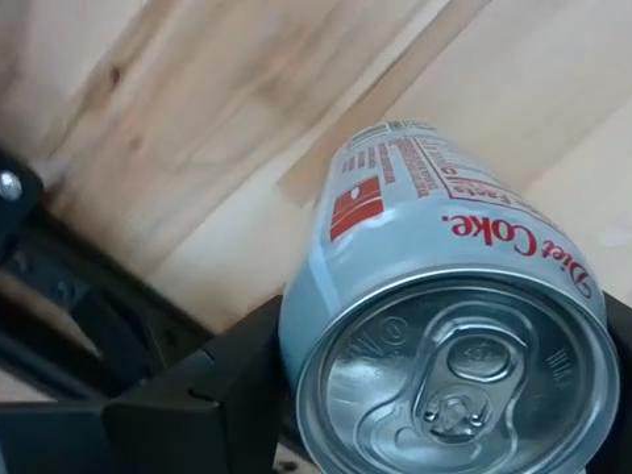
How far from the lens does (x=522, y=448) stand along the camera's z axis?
0.074m

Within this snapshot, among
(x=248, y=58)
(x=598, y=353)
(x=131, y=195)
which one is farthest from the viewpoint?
(x=131, y=195)

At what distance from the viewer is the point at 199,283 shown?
220 millimetres

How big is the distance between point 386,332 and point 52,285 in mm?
179

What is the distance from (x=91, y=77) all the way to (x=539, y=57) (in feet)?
0.628

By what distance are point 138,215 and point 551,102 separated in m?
0.197

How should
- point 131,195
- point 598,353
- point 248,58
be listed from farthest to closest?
1. point 131,195
2. point 248,58
3. point 598,353

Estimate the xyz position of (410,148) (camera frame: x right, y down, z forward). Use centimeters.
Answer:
(2.4, -2.3, 10.8)

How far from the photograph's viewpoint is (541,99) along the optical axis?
18.5 cm

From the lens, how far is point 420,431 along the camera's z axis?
0.072 meters

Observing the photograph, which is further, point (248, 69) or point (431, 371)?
point (248, 69)

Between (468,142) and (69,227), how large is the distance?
0.189 m

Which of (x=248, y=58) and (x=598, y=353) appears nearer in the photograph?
(x=598, y=353)

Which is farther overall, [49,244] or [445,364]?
[49,244]

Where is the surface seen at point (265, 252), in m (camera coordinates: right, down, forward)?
(-0.024, 0.007, 0.213)

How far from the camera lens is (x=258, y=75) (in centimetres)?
18.4

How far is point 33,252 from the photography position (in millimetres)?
192

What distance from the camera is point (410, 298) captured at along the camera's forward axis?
0.065 m

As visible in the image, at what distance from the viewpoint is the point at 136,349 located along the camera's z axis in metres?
0.199

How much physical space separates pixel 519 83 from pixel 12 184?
0.710ft

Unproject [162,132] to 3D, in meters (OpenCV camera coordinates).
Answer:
(-0.066, -0.046, 0.193)

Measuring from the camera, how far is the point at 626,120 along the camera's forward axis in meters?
0.187

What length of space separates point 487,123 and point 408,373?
0.155 metres
